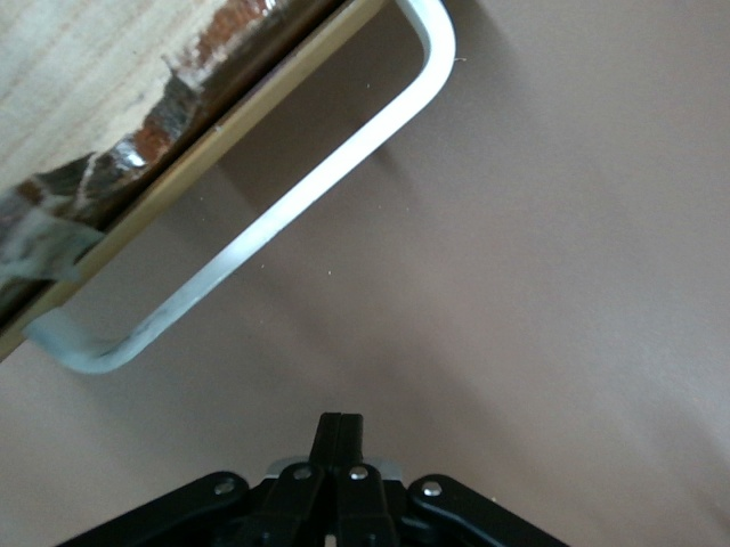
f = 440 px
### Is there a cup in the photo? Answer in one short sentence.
No, there is no cup in view.

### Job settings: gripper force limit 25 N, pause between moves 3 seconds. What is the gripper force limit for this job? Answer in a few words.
It is 25 N.

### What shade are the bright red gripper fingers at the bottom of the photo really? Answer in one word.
Black

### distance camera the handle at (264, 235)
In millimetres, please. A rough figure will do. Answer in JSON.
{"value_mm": 138}

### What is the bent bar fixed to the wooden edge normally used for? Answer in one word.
Pulling

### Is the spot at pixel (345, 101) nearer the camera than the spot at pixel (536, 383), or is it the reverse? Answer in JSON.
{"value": "spot at pixel (345, 101)"}

